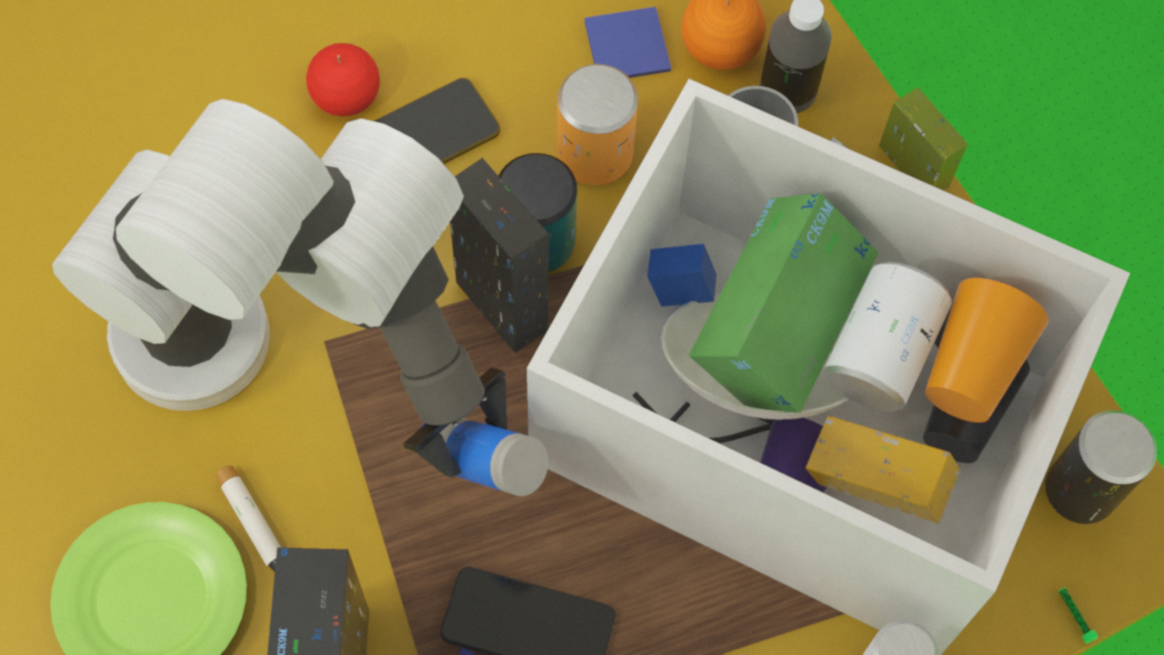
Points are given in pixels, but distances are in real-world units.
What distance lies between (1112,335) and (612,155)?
1.212 meters

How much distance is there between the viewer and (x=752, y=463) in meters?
1.418

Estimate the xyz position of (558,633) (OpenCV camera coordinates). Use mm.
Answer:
(-21, 265, 1576)

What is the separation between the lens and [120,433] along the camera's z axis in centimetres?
165.3

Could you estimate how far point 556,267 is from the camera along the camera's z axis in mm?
1718

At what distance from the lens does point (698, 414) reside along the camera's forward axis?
1665mm

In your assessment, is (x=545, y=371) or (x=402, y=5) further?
(x=402, y=5)

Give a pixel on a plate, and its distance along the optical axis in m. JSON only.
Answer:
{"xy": [149, 585], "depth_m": 1.593}

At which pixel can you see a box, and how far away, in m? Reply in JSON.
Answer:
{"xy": [922, 140], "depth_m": 1.700}

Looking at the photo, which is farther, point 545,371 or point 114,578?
point 114,578

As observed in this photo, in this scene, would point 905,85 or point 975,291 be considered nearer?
point 975,291

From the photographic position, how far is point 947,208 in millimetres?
1513

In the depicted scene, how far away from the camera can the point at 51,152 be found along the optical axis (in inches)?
69.52

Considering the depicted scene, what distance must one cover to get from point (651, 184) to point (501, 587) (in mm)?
375

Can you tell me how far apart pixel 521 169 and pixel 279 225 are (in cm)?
38.5

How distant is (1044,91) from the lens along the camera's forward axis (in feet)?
9.221

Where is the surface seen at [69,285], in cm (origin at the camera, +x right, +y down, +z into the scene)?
(-42.4, -3.5, 150.7)

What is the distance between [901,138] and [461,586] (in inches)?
23.41

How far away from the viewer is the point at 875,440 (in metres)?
1.529
